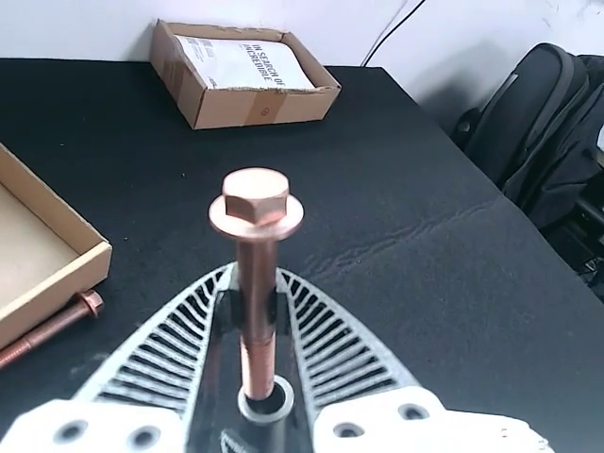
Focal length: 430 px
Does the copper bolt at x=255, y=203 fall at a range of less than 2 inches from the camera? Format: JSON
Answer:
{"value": false}
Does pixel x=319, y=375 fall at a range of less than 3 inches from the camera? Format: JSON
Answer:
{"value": false}
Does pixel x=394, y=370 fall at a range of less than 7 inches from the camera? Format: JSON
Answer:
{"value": true}
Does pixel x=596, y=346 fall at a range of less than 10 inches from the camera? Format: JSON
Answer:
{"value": false}
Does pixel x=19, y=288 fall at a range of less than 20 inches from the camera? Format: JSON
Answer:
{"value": true}
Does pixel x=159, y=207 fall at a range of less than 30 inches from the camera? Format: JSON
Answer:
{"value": true}
